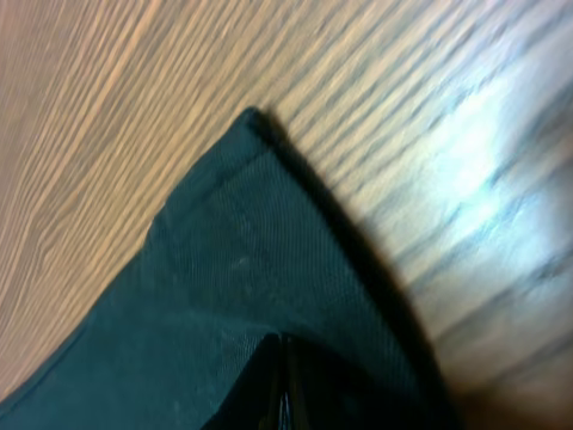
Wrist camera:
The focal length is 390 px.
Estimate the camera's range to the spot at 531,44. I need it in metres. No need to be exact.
Roughly 0.06 m from the viewpoint.
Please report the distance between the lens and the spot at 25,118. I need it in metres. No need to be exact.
Its depth is about 0.18 m.
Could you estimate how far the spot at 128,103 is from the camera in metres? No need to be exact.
The spot at 128,103 sits about 0.13 m away.
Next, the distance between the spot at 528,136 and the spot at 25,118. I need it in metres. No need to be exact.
Looks like 0.21 m.
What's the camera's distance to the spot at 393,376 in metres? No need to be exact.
I'd say 0.08 m.
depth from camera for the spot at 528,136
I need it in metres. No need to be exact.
That's 0.07 m.
